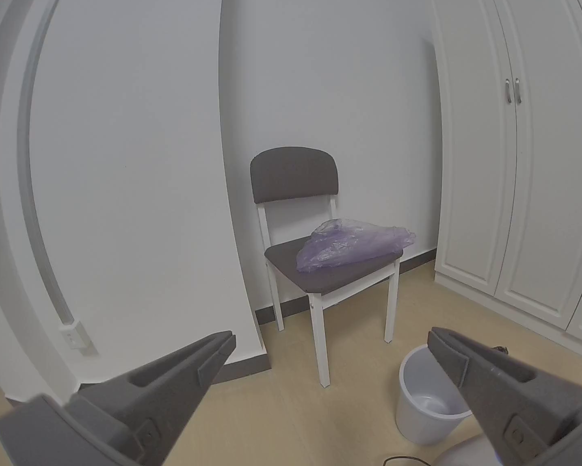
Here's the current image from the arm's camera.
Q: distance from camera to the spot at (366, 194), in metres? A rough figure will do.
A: Maybe 1.03 m.
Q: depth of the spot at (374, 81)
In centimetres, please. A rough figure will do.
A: Depth: 89 cm.
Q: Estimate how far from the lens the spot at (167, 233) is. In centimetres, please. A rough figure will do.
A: Close to 54 cm.
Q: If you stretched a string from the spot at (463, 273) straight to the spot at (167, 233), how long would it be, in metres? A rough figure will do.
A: Roughly 1.33 m.
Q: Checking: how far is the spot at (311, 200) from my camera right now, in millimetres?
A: 953 mm.
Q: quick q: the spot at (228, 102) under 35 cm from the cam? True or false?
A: False.
